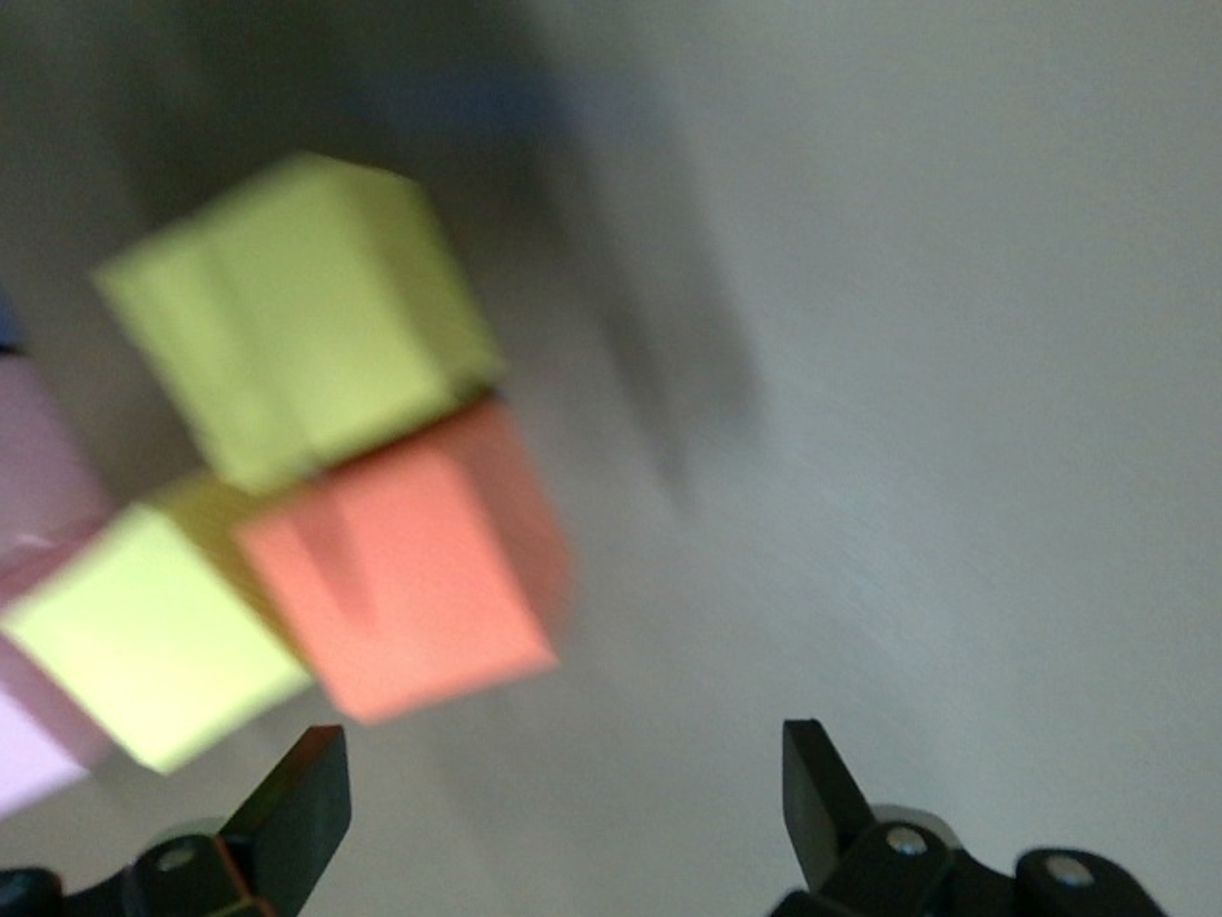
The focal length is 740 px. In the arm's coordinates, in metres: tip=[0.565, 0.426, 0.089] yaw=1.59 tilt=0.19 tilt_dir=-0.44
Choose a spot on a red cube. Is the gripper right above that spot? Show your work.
Red cube: at (411, 575)
Going straight down, the gripper lands at: (603, 564)
Gap right in the image ≈ -0.038 m
Gap up in the image ≈ 0.029 m
Image right, in the arm's axes = (cos(yaw), sin(yaw)) = (cos(1.59), sin(1.59)) = (-0.019, 1.000)
Image up, in the arm's axes = (-sin(yaw), cos(yaw)) = (-1.000, -0.019)
Move = gap right × image right + gap up × image up = -0.038 × (-0.019, 1.000) + 0.029 × (-1.000, -0.019) = (-0.028, -0.039) m
Goal = tip + move = (0.565, 0.426) + (-0.028, -0.039) = (0.537, 0.387) m
Length of the move = √((-0.028)² + (-0.039)²) = 0.048 m
Lined up (within 0.02 m)? 0.048 ≥ 0.02, so no
